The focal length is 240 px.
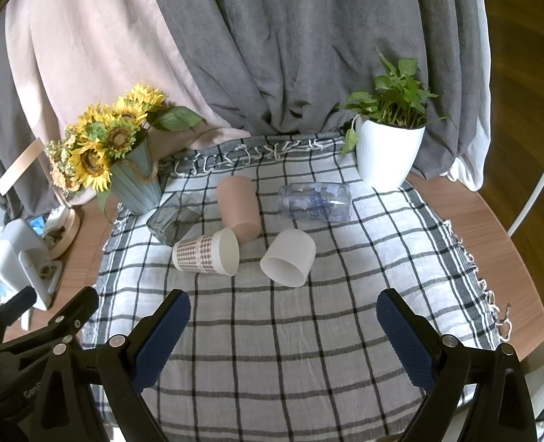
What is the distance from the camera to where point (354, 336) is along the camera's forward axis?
27.3 centimetres

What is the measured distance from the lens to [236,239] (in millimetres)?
376

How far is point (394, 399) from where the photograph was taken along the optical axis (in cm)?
20.2

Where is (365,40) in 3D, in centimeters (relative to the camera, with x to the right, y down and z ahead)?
(18.6, -37.5, 35.3)

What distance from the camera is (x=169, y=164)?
565 millimetres

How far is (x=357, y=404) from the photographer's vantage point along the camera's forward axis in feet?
0.69

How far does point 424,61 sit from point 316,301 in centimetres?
49.8

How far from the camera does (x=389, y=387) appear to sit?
0.21 metres

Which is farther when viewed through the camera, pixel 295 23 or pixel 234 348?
pixel 295 23

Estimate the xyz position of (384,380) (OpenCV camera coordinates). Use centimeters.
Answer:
(13.9, 20.2, 22.3)

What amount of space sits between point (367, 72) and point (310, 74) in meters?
0.15

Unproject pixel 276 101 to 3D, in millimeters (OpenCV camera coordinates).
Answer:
(9, -273, 491)

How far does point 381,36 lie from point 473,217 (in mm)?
425

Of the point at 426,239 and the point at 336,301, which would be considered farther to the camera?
the point at 426,239

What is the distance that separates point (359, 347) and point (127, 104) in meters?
0.56

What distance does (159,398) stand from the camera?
23.3 cm

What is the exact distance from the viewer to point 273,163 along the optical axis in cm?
55.2

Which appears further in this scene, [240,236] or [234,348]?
[240,236]

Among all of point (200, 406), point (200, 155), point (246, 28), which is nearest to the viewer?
point (200, 406)

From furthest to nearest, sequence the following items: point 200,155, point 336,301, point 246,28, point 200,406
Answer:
point 200,155 → point 246,28 → point 336,301 → point 200,406

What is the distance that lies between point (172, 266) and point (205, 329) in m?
0.14

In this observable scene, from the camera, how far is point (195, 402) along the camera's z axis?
231 millimetres

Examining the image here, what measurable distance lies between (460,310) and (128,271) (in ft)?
1.90
